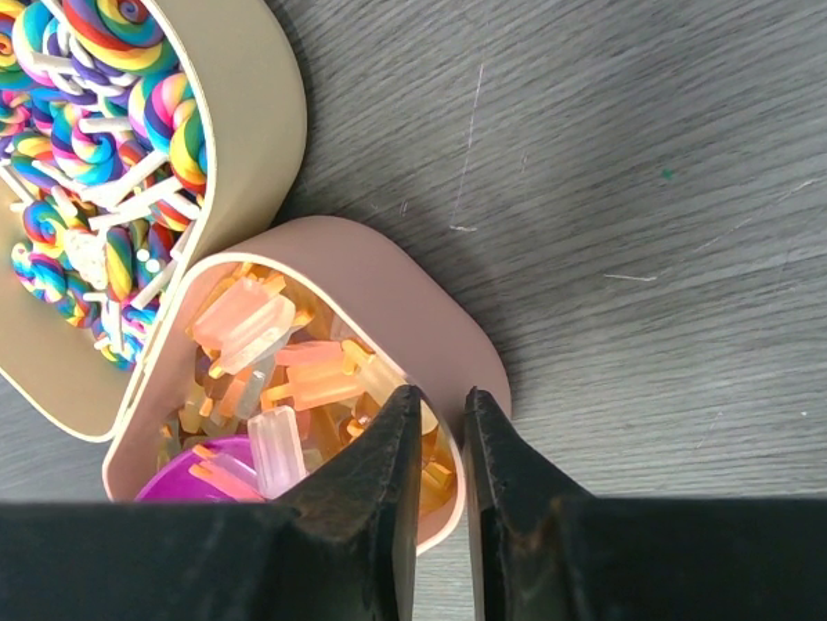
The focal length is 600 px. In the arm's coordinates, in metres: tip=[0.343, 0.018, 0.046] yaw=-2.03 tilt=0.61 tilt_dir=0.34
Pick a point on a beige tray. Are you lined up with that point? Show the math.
Beige tray: pixel (227, 38)
Spot straight below the gripper: (475, 365)
Offset right in the image ≈ -0.058 m
Offset up in the image ≈ 0.081 m
Image right, in the arm's axes = (cos(yaw), sin(yaw)) = (cos(-2.03), sin(-2.03)) = (-0.443, -0.896)
Image up, in the arm's axes = (-sin(yaw), cos(yaw)) = (0.896, -0.443)
Move = offset right × image right + offset up × image up = -0.058 × (-0.443, -0.896) + 0.081 × (0.896, -0.443) = (0.098, 0.016) m
Target = tip + move = (0.343, 0.018) + (0.098, 0.016) = (0.441, 0.034) m
Distance to move = √(0.098² + 0.016²) = 0.099 m
Lined up (within 0.02 m)? 0.099 ≥ 0.02, so no
